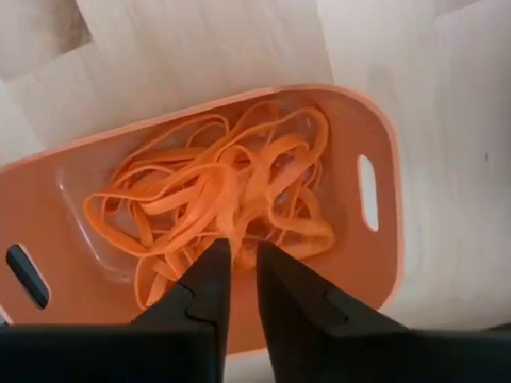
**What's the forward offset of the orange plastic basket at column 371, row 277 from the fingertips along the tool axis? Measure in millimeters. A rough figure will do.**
23 millimetres

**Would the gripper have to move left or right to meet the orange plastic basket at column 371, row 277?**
right

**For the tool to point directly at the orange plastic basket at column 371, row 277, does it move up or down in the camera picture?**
down

